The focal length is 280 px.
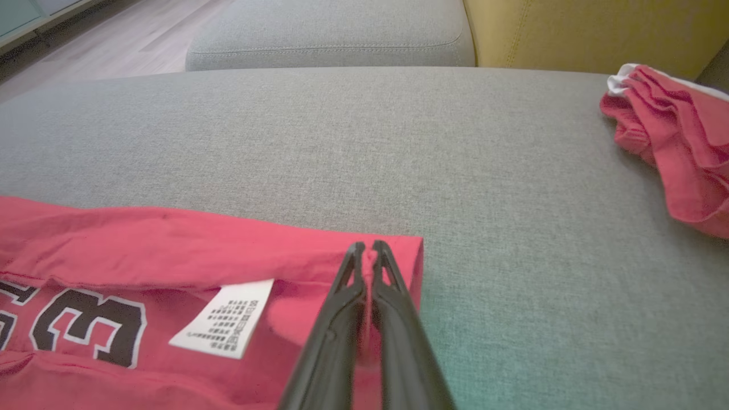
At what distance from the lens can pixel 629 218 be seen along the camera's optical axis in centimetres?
17.2

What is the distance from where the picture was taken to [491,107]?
25.2 cm

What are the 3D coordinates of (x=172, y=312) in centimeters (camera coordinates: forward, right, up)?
(14.9, -10.4, -4.6)

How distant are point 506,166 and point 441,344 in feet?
0.451

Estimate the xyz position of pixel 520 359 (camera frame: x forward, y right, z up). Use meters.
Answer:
(0.134, 0.075, -0.064)

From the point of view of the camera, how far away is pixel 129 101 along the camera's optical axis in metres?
0.315

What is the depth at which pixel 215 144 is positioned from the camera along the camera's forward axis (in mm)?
238

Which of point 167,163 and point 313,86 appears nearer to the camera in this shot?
point 167,163

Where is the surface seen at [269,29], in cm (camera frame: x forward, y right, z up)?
(49.9, -17.3, 35.8)

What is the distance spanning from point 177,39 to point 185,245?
6.499 feet

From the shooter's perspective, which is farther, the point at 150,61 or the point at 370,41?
the point at 150,61

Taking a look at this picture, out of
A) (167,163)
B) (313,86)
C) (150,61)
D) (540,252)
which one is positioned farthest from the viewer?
(150,61)

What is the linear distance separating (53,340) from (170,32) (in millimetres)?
2133

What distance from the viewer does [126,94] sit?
0.331m

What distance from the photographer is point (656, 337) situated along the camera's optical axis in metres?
0.134

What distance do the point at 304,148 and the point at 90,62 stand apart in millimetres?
2084

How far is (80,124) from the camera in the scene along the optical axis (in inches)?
11.45

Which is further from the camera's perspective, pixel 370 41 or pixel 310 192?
pixel 370 41

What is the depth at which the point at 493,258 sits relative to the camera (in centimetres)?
16.2

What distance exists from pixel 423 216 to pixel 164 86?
1.199 ft

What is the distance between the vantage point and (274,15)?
1.694ft

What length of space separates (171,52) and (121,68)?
0.842ft

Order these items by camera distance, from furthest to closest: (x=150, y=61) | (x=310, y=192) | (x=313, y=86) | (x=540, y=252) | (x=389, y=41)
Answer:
(x=150, y=61) → (x=389, y=41) → (x=313, y=86) → (x=310, y=192) → (x=540, y=252)
